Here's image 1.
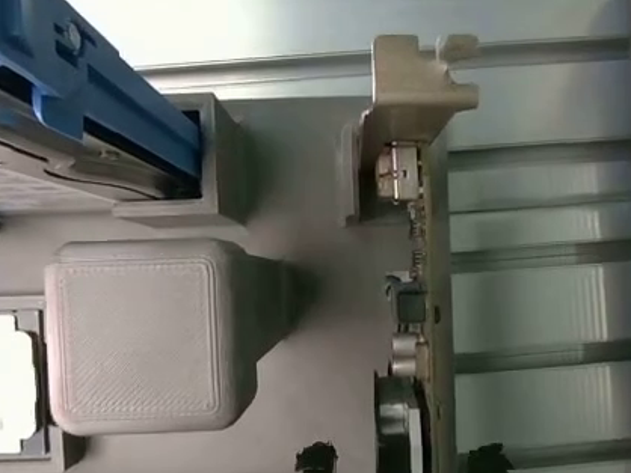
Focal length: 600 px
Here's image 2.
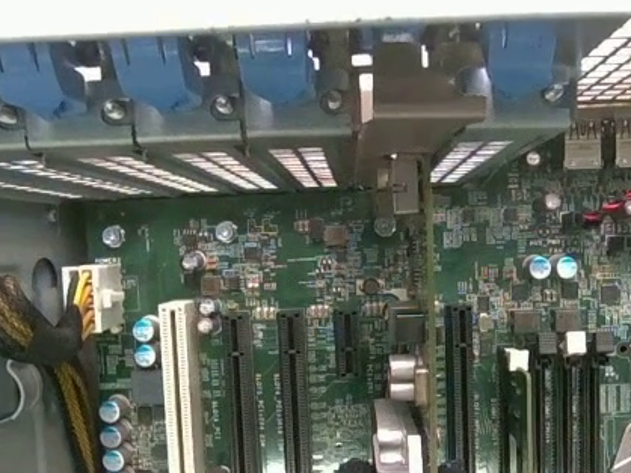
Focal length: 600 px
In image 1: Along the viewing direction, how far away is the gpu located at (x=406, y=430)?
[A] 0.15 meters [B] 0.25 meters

A

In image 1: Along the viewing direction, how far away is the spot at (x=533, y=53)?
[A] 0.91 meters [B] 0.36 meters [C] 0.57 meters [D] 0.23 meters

D

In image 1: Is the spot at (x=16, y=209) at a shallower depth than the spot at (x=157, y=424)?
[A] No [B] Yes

A

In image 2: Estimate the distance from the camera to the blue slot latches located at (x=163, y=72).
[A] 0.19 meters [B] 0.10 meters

B

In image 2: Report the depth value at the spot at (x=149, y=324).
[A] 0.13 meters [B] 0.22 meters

B

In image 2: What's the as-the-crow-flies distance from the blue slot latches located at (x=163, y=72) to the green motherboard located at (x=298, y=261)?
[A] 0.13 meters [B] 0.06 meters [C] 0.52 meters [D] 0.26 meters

A

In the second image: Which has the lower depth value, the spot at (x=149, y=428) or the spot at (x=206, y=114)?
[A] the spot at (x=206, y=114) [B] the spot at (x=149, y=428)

A

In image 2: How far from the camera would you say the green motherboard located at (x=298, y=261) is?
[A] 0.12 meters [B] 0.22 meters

B

